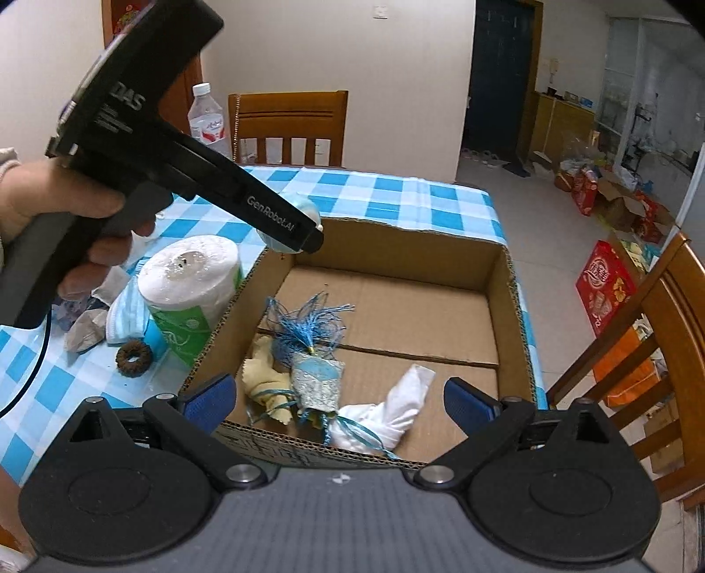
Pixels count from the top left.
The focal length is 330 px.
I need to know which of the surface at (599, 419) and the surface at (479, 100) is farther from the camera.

surface at (479, 100)

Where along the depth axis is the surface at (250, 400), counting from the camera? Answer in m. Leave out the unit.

0.267

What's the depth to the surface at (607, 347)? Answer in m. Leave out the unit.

0.481

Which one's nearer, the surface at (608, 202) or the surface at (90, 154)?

surface at (90, 154)

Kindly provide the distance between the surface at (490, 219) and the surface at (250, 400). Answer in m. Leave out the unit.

0.484

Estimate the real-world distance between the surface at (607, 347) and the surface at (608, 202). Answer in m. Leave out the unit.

2.510

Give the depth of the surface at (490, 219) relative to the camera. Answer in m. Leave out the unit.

0.523

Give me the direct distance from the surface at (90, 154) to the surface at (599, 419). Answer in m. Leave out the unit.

0.222

